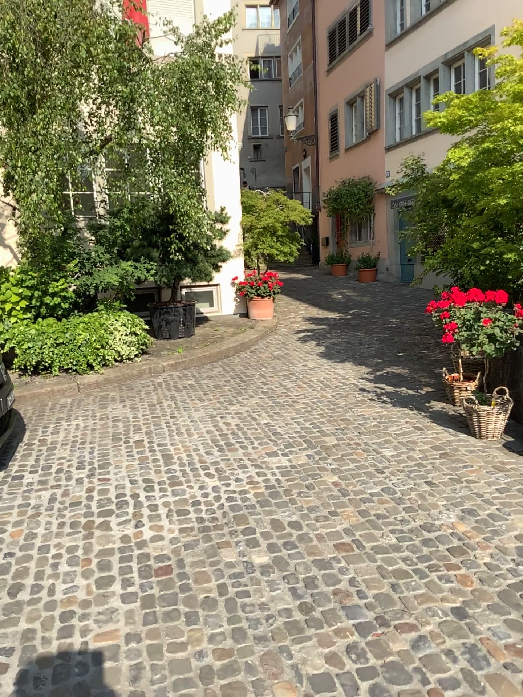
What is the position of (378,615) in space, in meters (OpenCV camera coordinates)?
(0.47, 1.09, 2.34)

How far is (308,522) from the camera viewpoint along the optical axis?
10.3ft

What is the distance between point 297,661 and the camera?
6.91 feet

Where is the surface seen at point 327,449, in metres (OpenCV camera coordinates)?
(0.47, 0.75, 4.21)

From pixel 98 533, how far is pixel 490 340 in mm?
3166

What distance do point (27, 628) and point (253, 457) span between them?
2011mm

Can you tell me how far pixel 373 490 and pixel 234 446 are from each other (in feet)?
4.00

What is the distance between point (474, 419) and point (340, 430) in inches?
39.7

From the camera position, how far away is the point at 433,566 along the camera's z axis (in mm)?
2678

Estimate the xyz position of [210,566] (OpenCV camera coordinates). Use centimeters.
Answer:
(-25, 104, 273)

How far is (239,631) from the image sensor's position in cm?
227

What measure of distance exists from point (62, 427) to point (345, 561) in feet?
10.1

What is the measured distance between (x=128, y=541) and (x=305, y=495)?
1.07 meters

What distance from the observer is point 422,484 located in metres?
3.55

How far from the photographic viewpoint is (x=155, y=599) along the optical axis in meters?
2.49

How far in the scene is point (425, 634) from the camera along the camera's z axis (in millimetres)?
2227

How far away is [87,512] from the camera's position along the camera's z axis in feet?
10.9

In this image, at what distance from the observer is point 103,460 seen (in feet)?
13.5
